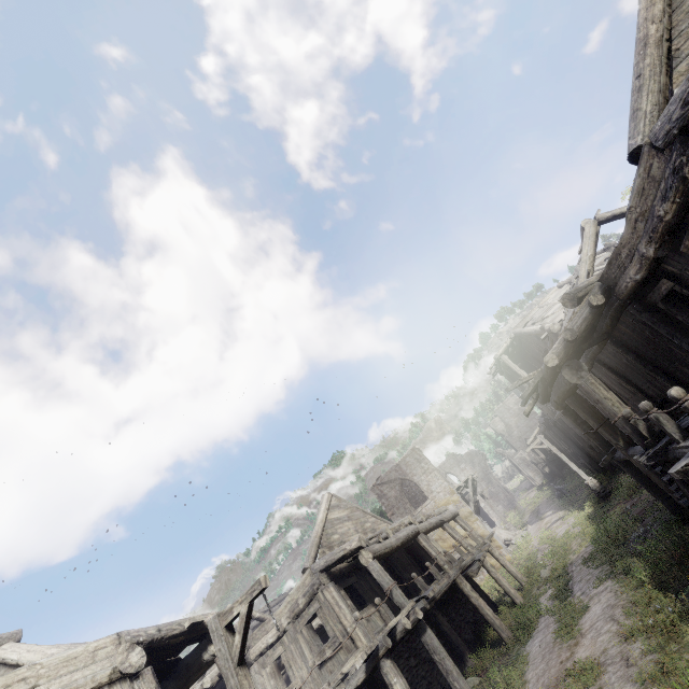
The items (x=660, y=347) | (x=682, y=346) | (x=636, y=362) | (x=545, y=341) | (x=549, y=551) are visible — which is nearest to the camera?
(x=682, y=346)

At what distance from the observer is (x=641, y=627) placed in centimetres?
653

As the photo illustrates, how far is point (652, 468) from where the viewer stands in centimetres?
879

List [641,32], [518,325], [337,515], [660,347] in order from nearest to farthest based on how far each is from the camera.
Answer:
[641,32] → [660,347] → [337,515] → [518,325]

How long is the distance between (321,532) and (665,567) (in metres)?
11.6

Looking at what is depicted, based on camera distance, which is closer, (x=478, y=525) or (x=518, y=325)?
(x=518, y=325)

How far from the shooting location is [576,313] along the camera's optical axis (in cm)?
877

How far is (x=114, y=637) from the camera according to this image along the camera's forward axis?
718cm

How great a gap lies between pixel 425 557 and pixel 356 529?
469cm

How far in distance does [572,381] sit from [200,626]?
10871 millimetres

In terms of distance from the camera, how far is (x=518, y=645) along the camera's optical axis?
37.7 ft

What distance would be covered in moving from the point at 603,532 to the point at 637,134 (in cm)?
1444

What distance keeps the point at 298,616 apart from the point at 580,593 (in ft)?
31.6

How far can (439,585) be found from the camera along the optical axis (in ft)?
41.8

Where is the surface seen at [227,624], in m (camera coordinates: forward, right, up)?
(6.40, -2.17, -5.21)

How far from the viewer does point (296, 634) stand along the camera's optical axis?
12.7 m

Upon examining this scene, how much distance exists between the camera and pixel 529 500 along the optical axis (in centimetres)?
4353

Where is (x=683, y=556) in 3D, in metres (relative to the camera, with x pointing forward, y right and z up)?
(7.66, 7.53, -4.71)

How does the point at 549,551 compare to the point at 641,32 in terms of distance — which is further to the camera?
the point at 549,551

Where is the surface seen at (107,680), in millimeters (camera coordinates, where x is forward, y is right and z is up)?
(6516, -4490, -6363)

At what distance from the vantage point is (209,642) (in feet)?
27.9

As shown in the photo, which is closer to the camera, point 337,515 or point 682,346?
point 682,346

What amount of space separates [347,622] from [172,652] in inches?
218
